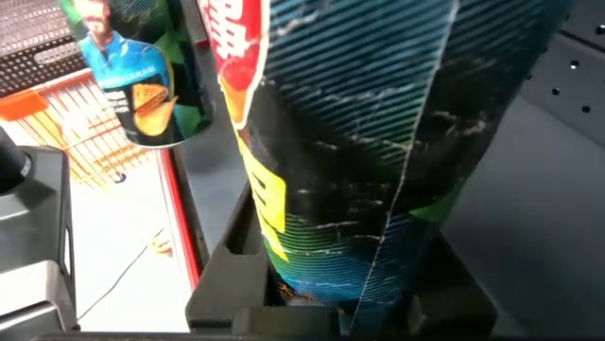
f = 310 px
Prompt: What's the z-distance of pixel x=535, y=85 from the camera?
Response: about 25.1 centimetres

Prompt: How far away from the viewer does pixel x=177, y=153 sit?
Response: about 25.8 centimetres

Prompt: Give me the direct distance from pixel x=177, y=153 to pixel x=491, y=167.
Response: about 24.6 centimetres

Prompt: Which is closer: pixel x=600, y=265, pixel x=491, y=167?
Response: pixel x=600, y=265

